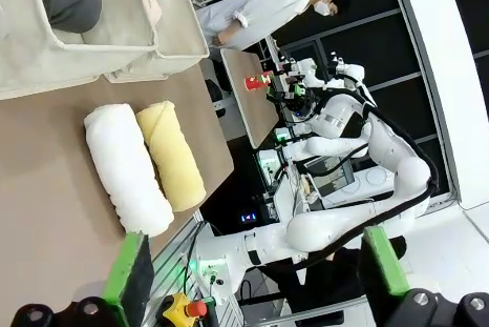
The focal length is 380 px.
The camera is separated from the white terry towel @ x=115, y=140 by 53.3 cm.
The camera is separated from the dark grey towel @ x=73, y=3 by 49.2 cm.
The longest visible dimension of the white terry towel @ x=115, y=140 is 20.8 cm.
